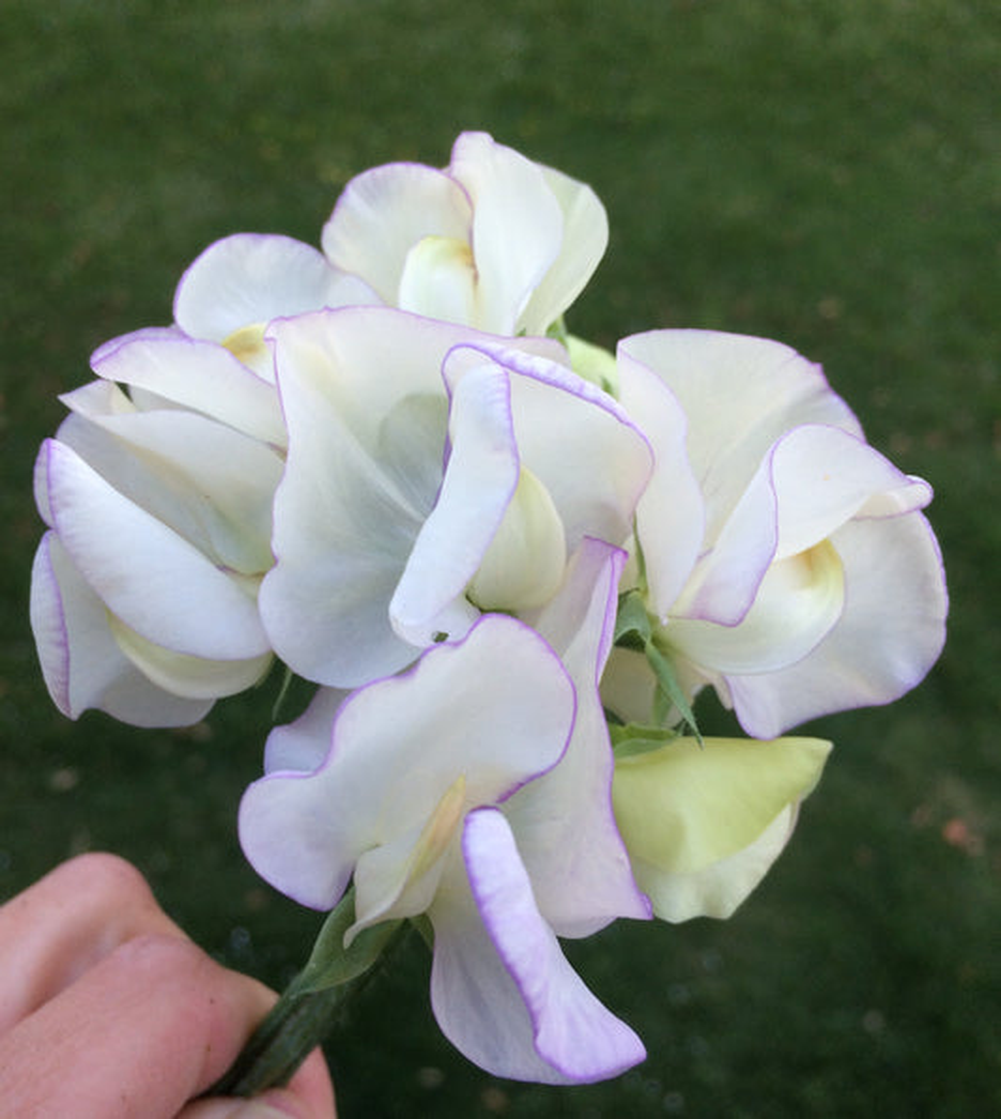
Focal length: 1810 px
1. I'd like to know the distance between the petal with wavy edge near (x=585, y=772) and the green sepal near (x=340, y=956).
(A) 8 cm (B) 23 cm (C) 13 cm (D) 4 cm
(D) 4 cm
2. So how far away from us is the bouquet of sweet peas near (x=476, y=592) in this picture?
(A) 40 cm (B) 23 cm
(B) 23 cm
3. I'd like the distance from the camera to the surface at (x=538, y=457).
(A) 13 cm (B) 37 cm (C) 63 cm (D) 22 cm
(D) 22 cm
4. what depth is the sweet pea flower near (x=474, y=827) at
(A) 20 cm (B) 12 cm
(A) 20 cm
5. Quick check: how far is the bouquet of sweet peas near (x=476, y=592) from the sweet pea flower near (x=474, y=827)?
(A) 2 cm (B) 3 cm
(B) 3 cm
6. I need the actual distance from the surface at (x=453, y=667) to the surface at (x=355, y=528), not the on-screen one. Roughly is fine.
3 cm
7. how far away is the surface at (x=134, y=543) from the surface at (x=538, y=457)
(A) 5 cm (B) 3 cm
(A) 5 cm
